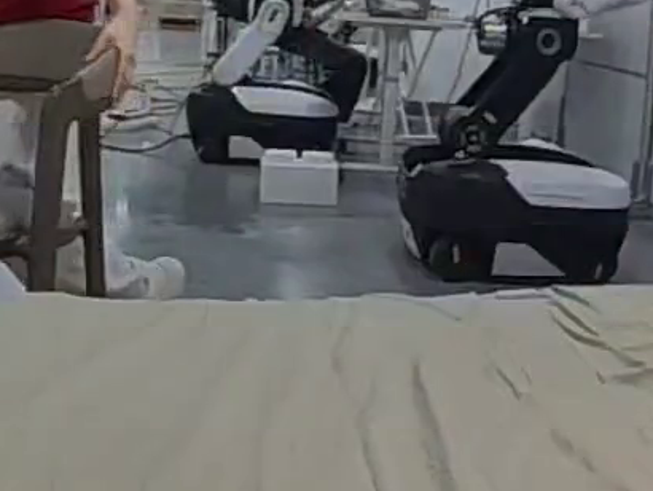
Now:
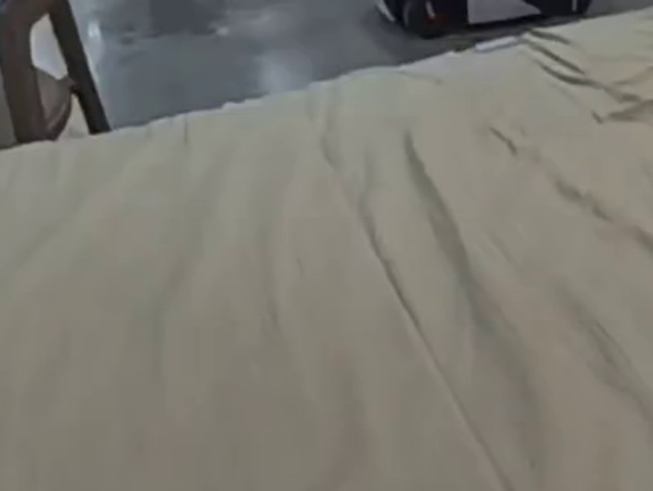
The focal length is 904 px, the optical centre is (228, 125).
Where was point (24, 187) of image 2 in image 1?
[44, 330]
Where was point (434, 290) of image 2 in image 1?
out of view
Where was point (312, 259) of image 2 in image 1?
[305, 456]
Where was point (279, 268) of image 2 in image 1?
[272, 458]
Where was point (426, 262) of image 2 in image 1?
[413, 479]
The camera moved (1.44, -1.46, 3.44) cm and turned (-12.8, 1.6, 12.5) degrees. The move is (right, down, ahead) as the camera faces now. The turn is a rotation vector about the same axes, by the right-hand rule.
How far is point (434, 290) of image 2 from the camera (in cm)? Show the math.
Same point in image 1: out of view, so can't triangulate
Depth: about 58.9 cm
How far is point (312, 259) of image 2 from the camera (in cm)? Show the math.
Same point in image 1: (305, 456)
Lens distortion: too large to triangulate
Depth: about 66.0 cm
